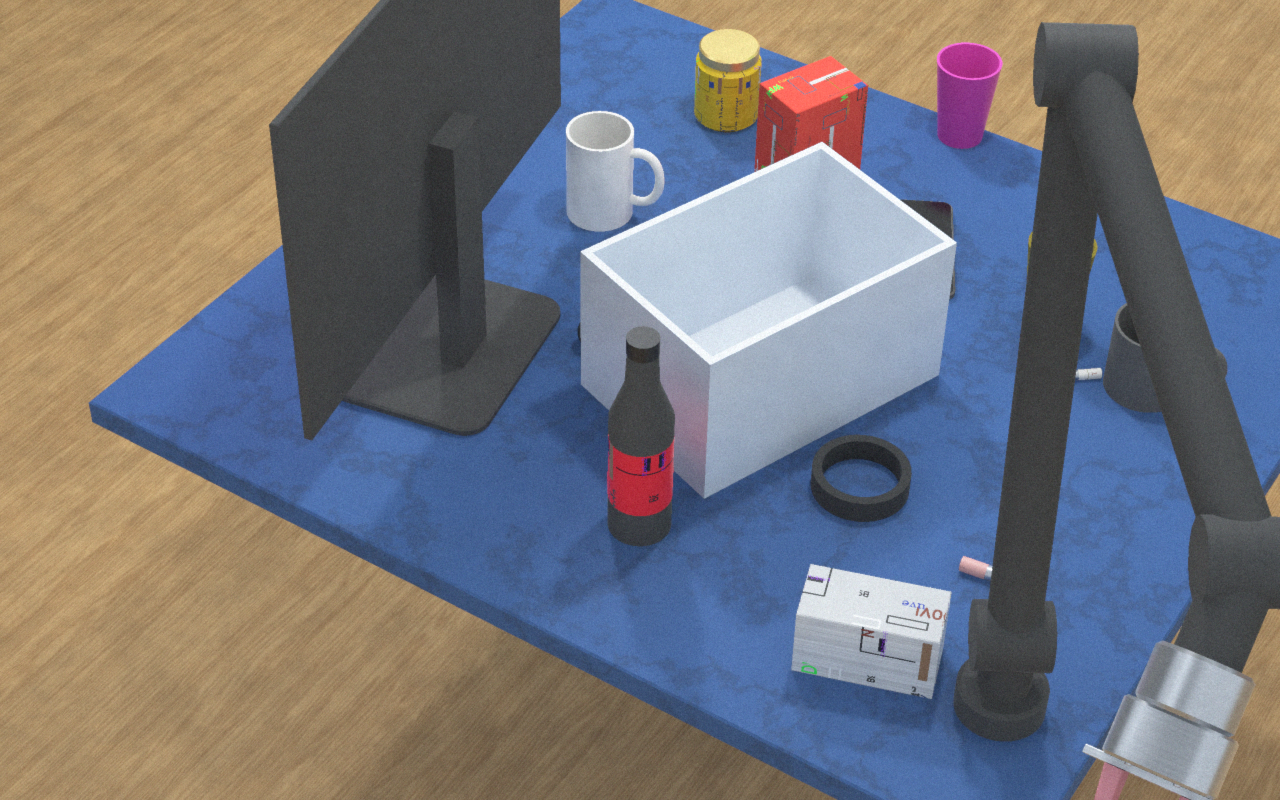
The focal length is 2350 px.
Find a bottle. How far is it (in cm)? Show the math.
Position in the image: (641, 447)
Edge pixels: (608, 435), (673, 436)
Span in pixels = √((673 − 608)² + (436 − 435)²) = 65 px
Physical span ≈ 5.8 cm
Distance from the camera = focal length × physical span ÷ span in pixels = 2350 × 5.8 ÷ 65 = 209.7 cm
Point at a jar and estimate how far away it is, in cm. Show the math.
Position in the image: (727, 80)
Edge pixels: (724, 131), (730, 29)
Span in pixels = √((730 − 724)² + (131 − 29)²) = 102 px
Physical span ≈ 11.4 cm
Distance from the camera = focal length × physical span ÷ span in pixels = 2350 × 11.4 ÷ 102 = 262.6 cm
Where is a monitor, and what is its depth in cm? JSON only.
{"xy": [413, 209], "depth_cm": 218.8}
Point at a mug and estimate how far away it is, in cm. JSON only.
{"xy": [604, 171], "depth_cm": 247.9}
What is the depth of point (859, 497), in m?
2.205
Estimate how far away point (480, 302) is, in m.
2.346
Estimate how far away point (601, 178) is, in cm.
248.5
